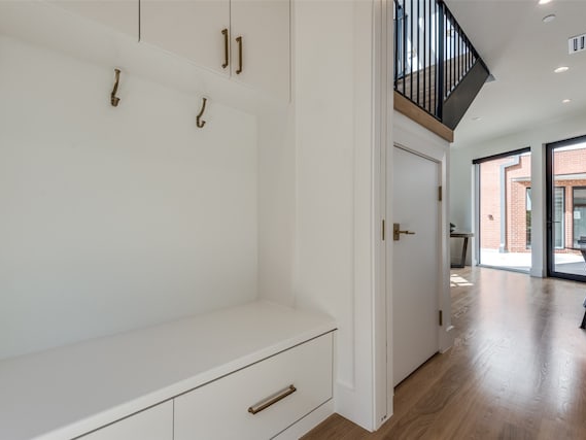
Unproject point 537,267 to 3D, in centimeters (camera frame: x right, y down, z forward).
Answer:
(423, 82, 533)

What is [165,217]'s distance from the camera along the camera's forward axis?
5.03 feet

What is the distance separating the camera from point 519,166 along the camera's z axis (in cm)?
583

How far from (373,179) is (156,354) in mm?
1146

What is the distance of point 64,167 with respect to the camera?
4.10ft

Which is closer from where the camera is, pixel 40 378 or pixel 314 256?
pixel 40 378

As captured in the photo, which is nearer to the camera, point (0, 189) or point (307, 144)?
point (0, 189)

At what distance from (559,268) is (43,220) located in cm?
680

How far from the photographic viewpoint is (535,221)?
5392mm

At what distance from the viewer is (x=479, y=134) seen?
5.82 meters

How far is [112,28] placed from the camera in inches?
42.0

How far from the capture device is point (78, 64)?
50.2 inches

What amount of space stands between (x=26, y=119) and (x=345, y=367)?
67.5 inches

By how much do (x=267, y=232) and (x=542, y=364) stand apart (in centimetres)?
205

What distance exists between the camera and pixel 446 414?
1536mm

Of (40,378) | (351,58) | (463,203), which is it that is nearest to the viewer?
(40,378)

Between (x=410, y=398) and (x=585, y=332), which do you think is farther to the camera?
(x=585, y=332)

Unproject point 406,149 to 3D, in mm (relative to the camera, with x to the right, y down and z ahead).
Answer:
(687, -425, 1868)

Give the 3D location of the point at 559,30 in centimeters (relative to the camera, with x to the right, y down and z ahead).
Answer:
(242, -172, 279)

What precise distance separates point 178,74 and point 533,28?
323 centimetres

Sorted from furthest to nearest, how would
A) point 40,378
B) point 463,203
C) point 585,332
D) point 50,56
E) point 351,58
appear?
point 463,203
point 585,332
point 351,58
point 50,56
point 40,378

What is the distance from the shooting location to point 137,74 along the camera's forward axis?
141 cm

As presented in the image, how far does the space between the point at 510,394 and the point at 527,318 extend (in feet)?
5.71
